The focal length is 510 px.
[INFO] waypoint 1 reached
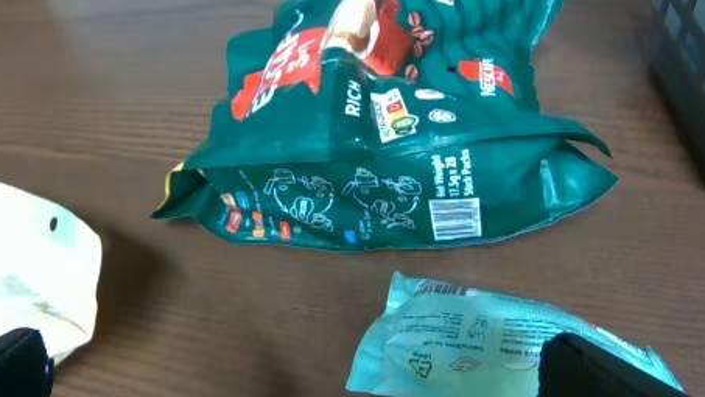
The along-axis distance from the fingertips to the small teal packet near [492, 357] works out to 7 cm.
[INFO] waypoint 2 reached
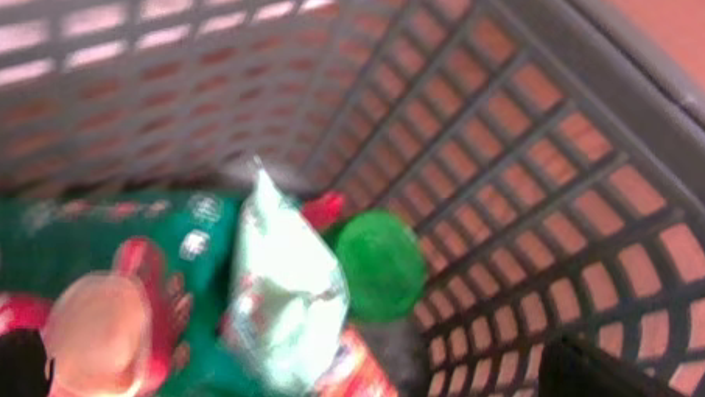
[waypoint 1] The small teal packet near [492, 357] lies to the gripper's right.
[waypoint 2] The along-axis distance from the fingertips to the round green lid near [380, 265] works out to 18 cm.
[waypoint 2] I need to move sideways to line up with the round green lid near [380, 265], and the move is 5 cm to the right.
